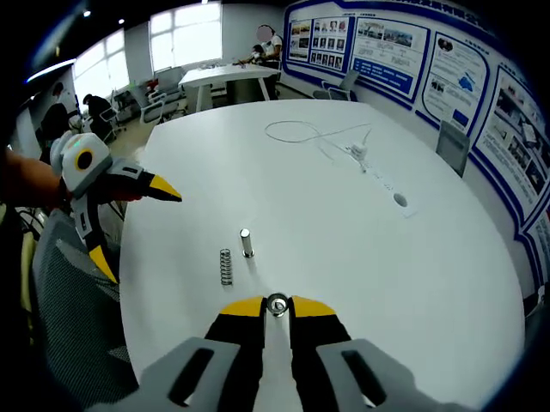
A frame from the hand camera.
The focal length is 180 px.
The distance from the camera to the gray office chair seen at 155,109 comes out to one thousand six hundred eighty-one millimetres.
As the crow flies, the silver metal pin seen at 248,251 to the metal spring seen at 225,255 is thirty-seven millimetres.
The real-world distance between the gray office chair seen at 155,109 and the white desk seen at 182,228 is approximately two thousand four hundred thirty-five millimetres.
